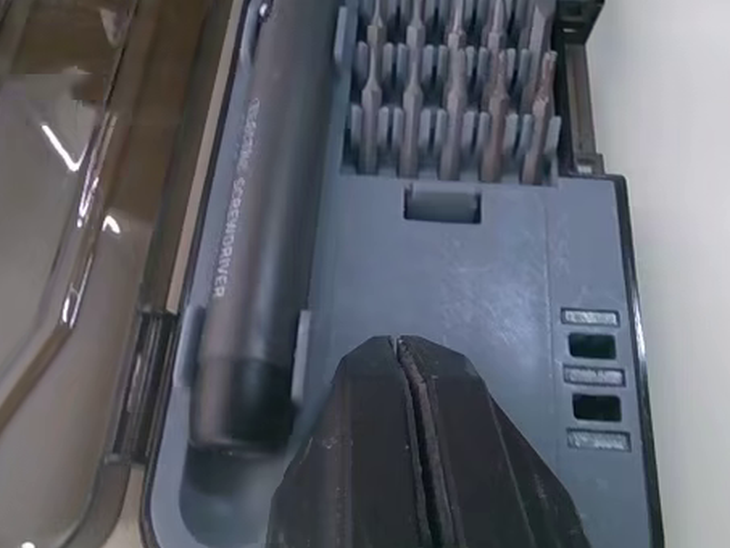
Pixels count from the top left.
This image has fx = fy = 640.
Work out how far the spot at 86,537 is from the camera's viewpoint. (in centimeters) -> Roughly 10.7 cm from the viewpoint.
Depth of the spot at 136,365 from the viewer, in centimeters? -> Its depth is about 10.3 cm.
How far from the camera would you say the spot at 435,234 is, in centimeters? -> Close to 11.5 cm.
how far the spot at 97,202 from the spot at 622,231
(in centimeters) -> roughly 10.5 cm
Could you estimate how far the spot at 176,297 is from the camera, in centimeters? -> Depth: 12.2 cm.
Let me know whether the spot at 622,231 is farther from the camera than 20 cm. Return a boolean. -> false
